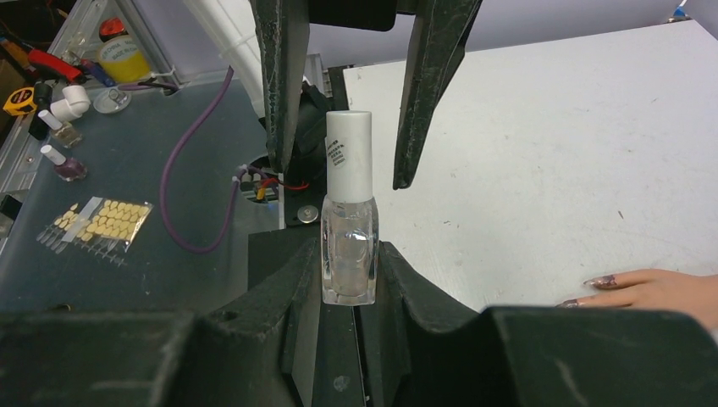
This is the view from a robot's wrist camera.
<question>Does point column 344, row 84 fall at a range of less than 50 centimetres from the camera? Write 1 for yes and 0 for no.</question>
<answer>0</answer>
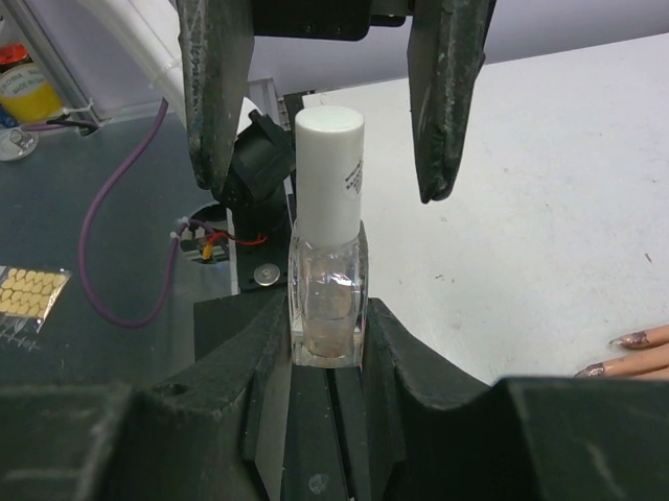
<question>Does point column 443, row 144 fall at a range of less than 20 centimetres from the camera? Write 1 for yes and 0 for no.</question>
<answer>1</answer>
